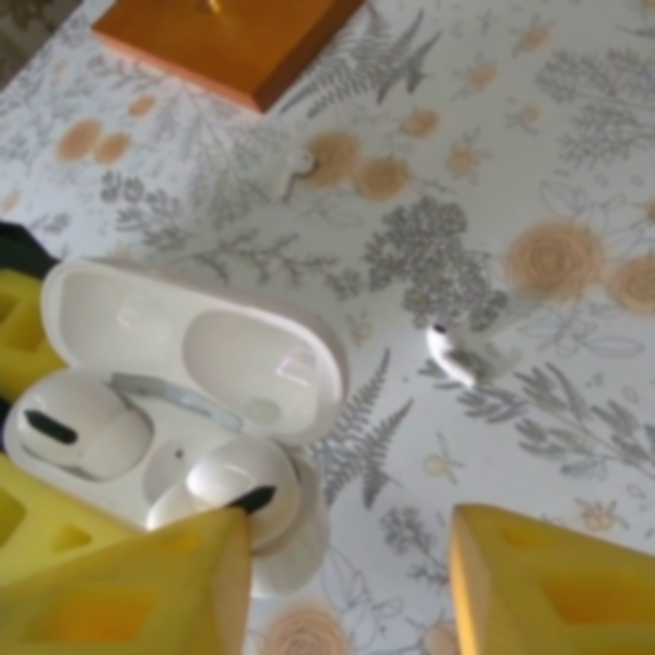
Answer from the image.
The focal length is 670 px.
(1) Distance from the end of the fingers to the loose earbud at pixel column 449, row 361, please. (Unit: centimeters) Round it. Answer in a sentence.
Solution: It's 20 cm.
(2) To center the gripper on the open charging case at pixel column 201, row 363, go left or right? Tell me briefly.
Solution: Left, no doubt.
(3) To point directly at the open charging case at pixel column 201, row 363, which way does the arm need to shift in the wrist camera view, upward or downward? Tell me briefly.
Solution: Up, in the camera frame.
